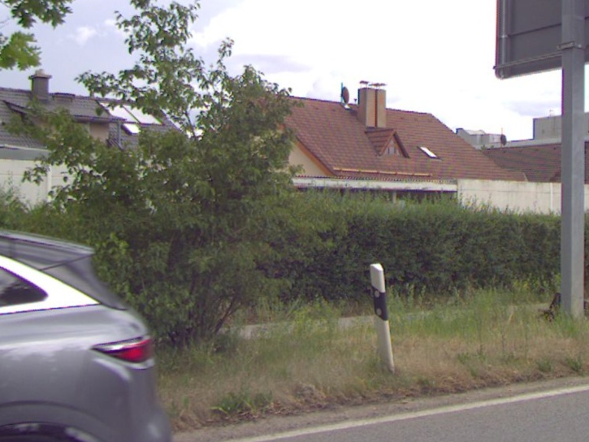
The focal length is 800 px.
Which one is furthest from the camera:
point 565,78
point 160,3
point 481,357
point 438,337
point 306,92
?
point 306,92

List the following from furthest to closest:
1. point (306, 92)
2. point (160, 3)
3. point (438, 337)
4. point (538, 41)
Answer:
point (306, 92)
point (538, 41)
point (438, 337)
point (160, 3)

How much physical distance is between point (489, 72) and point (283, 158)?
666 cm

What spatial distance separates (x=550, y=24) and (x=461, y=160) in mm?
31226

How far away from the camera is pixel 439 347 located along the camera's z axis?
332 inches

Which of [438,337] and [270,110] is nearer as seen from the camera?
[270,110]

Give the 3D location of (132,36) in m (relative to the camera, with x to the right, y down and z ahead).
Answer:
(-1.48, -1.62, 7.28)

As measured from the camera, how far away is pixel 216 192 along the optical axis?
27.6 ft

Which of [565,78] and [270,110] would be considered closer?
[270,110]

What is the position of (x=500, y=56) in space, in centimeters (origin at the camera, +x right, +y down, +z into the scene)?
(358, -276, 1388)

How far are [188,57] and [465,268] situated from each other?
10.3 metres

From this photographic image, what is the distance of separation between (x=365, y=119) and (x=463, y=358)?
3702cm

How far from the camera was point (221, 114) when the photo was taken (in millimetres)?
7916

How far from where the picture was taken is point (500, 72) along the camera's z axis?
13910mm

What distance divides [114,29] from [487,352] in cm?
464

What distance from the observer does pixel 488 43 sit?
14.0m

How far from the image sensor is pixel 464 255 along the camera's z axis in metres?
17.0

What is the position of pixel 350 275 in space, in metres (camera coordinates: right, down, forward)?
(1.09, 1.01, 15.59)

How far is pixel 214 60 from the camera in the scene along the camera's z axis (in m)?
8.14

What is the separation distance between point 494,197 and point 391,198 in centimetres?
347

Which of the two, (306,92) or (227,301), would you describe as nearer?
(227,301)

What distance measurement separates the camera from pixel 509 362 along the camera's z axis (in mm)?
7667

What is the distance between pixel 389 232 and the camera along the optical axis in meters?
15.8
